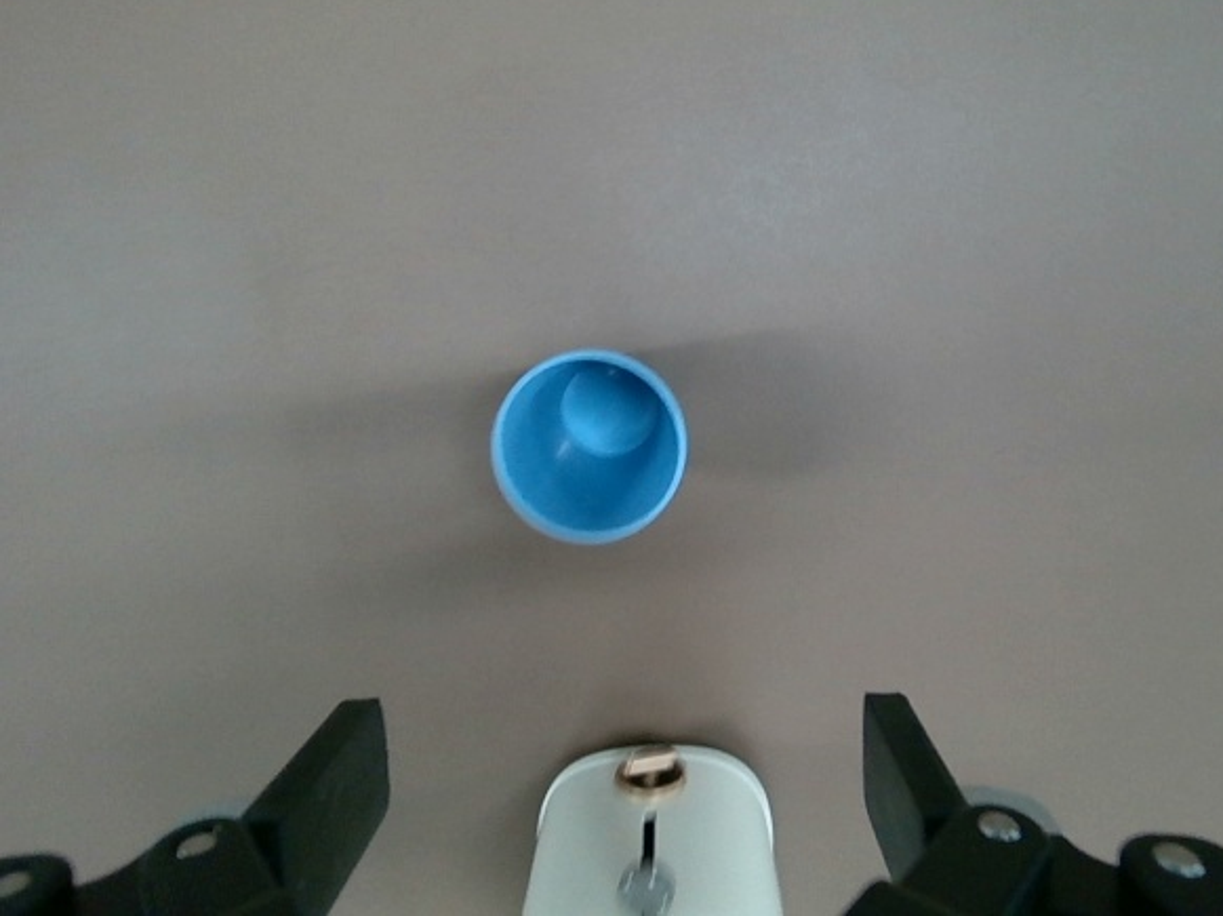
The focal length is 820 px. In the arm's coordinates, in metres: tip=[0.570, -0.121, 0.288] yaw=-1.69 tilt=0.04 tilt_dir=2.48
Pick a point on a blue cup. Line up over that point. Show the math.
Blue cup: at (592, 432)
Spot straight below the gripper: (661, 472)
Error right in the picture ~ -0.041 m
Error up in the picture ~ 0.005 m
Picture right, in the arm's axes = (cos(yaw), sin(yaw)) = (cos(-1.69), sin(-1.69)) = (-0.119, -0.993)
Picture up, in the arm's axes = (-sin(yaw), cos(yaw)) = (0.993, -0.119)
Move = error right * picture right + error up * picture up = -0.041 * (-0.119, -0.993) + 0.005 * (0.993, -0.119) = (0.010, 0.040) m
New position = tip + move = (0.570, -0.121) + (0.010, 0.040) = (0.580, -0.081) m
Distance to move = sqrt(0.010**2 + 0.040**2) = 0.041 m
Lined up already (within 0.02 m)? 0.041 >= 0.02, so no
